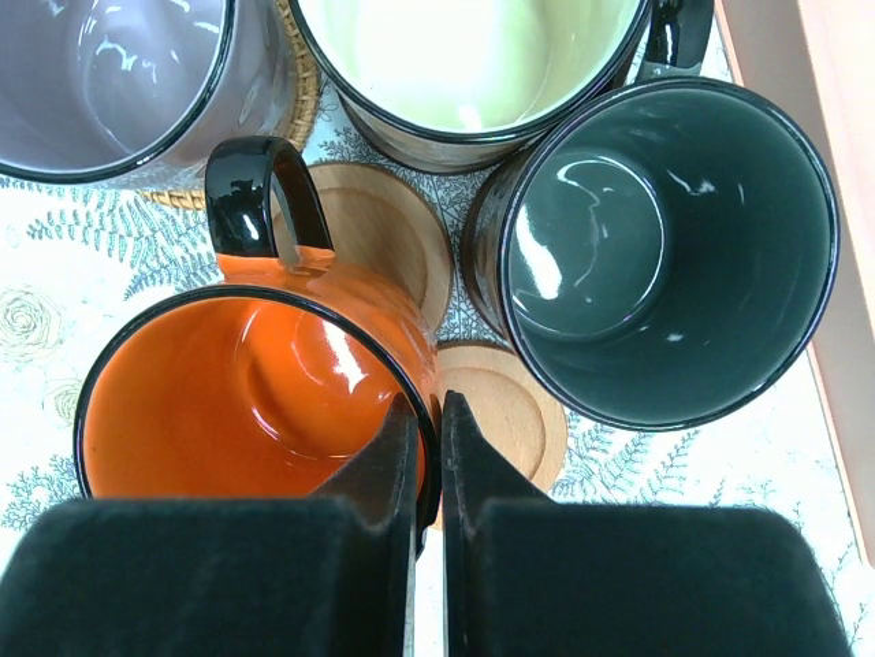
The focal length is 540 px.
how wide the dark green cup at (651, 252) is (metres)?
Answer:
0.089 m
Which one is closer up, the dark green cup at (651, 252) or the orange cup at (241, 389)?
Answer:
The orange cup
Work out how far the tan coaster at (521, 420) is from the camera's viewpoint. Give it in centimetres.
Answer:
23.9 cm
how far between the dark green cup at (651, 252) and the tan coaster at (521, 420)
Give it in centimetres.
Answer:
9.0 cm
